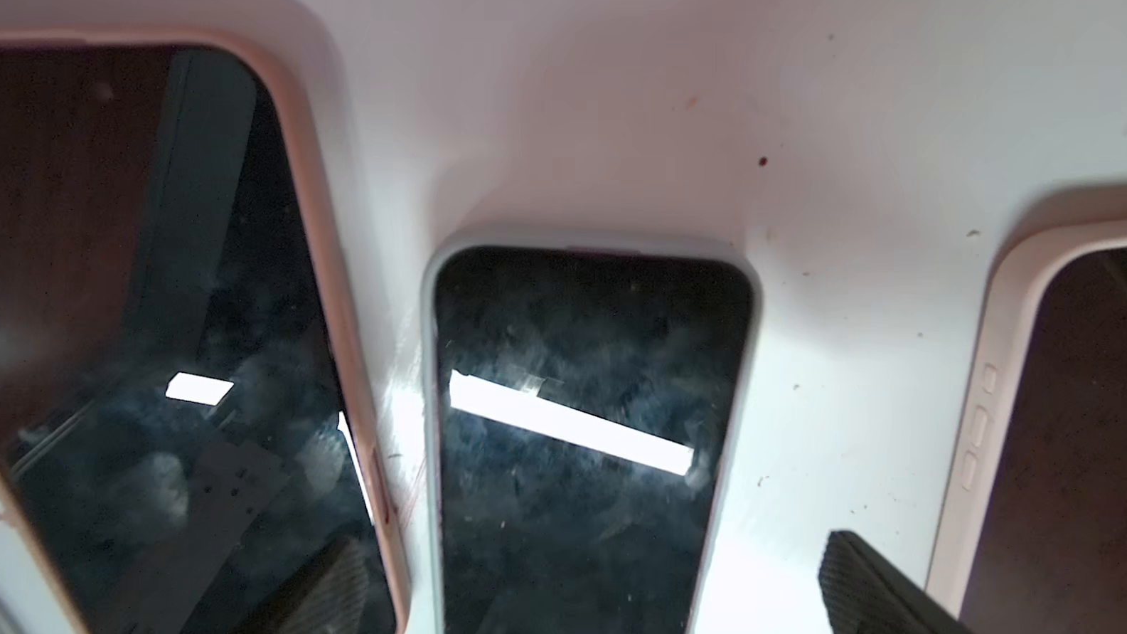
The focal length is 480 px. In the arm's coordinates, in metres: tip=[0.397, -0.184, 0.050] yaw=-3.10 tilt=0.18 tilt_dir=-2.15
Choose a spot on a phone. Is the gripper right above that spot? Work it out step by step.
Phone: pixel (586, 346)
Where the gripper would land: (580, 450)
Error right in the image ≈ 0.002 m
Error up in the image ≈ 0.028 m
Image right, in the arm's axes = (cos(yaw), sin(yaw)) = (cos(-3.10), sin(-3.10)) = (-0.999, -0.042)
Image up, in the arm's axes = (-sin(yaw), cos(yaw)) = (0.042, -0.999)
Move = error right * image right + error up * image up = 0.002 * (-0.999, -0.042) + 0.028 * (0.042, -0.999) = (-0.001, -0.028) m
New position = tip + move = (0.397, -0.184) + (-0.001, -0.028) = (0.396, -0.212) m
Length of the move = sqrt((-0.001)^2 + (-0.028)^2) = 0.028 m
Lined up (within 0.02 m)? 0.028 >= 0.02, so no
